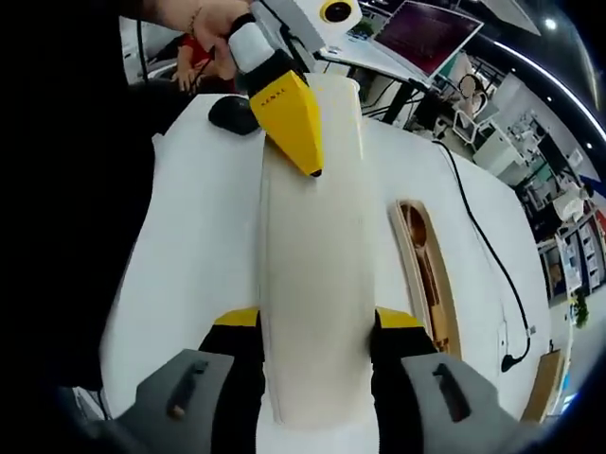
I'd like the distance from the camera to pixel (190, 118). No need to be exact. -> The camera is 258 mm from pixel (190, 118).
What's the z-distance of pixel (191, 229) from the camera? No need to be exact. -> Pixel (191, 229) sits about 176 mm away.
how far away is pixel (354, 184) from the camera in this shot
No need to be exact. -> It's 98 mm away.
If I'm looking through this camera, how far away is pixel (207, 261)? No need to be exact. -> Maybe 166 mm.
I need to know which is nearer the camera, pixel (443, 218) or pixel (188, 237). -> Pixel (188, 237), it seems.
